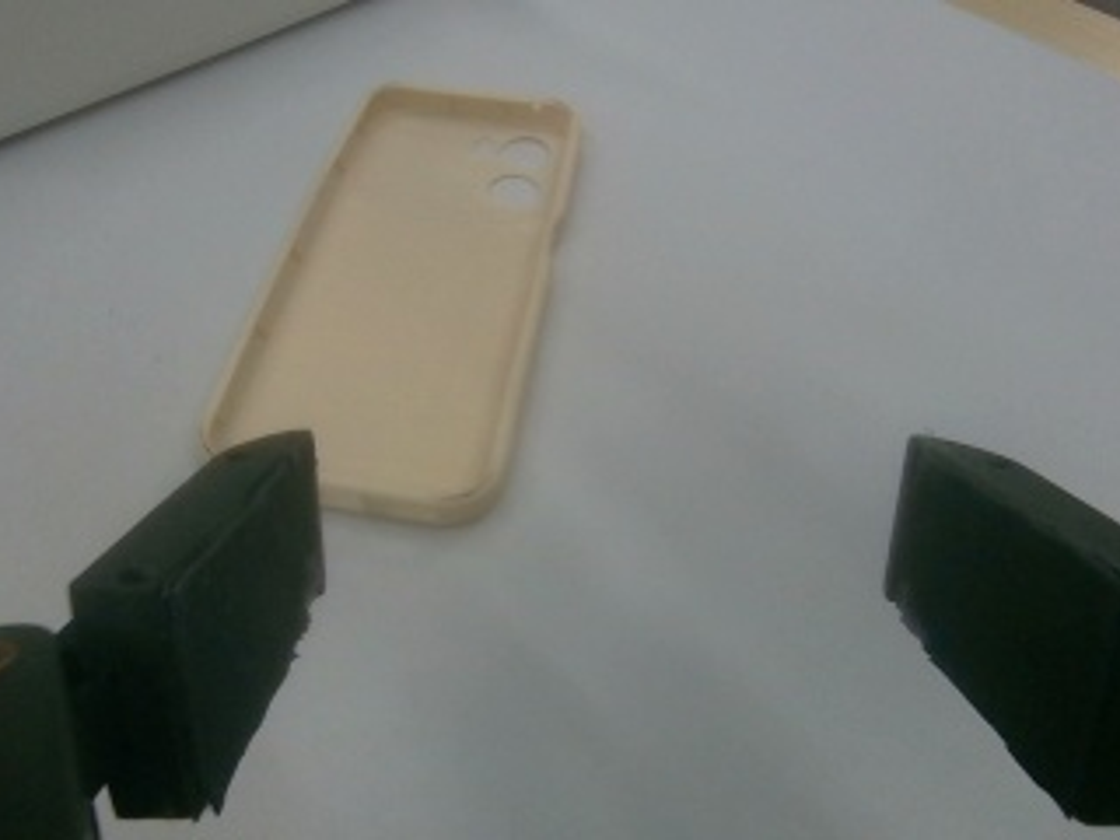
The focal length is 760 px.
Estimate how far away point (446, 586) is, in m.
0.186
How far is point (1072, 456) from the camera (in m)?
0.211
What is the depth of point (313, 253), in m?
0.246
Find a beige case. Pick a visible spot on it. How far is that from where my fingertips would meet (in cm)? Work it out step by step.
Where the fingertips would meet: at (597, 465), depth ≈ 11.2 cm
Beige case: at (386, 341), depth ≈ 22.7 cm
Forward = object depth − fingertip depth = 22.7 − 11.2 = 11.5 cm
Right of the fingertips ≈ -5.4 cm
Down from the fingertips ≈ -3.0 cm
Total distance = √(forward² + right² + down²) = √(11.5² + (-5.4)² + (-3.0)²) = 13.1 cm
